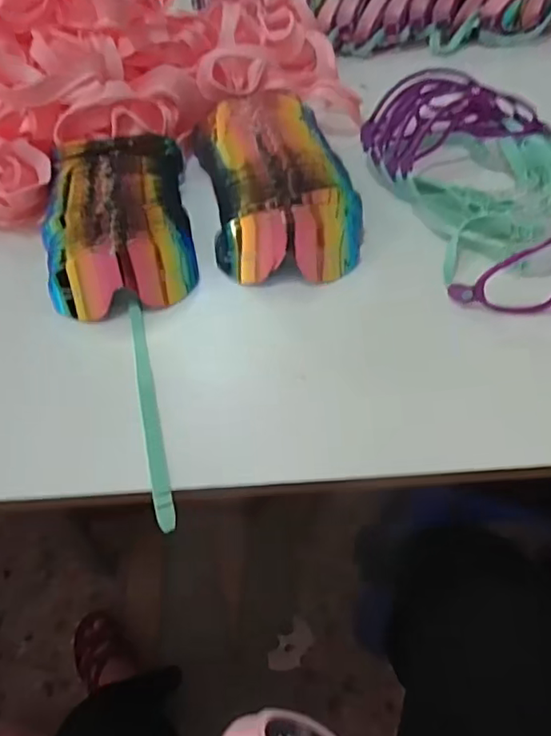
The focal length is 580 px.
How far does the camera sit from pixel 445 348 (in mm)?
518

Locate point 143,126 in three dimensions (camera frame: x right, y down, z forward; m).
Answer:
(-0.136, -0.247, 0.603)

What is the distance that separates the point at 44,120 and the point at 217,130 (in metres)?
0.190

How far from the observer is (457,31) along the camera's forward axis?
813 millimetres

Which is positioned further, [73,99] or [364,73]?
[364,73]

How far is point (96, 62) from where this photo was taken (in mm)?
594

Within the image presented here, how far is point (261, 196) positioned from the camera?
0.554 metres

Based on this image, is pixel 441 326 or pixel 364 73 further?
pixel 364 73

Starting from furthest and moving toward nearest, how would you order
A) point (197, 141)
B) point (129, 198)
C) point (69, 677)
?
1. point (69, 677)
2. point (197, 141)
3. point (129, 198)

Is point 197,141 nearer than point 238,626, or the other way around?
point 197,141

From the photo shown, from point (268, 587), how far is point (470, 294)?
802 millimetres

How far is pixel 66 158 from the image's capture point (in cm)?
60.8

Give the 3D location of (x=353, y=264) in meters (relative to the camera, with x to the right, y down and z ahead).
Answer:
(0.072, -0.095, 0.543)

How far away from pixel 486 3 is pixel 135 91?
49.9 centimetres

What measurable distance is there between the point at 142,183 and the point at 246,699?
82.9 centimetres

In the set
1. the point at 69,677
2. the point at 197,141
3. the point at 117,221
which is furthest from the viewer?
the point at 69,677

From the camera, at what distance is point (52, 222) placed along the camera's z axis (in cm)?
55.7

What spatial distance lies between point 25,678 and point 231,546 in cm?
43.3

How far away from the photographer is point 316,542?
115.1 centimetres

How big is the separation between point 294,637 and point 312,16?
3.243ft

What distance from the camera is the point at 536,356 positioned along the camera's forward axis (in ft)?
1.615

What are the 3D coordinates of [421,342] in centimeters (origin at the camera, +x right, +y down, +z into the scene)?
(13.1, -2.3, 52.4)

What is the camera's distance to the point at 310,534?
1157 millimetres
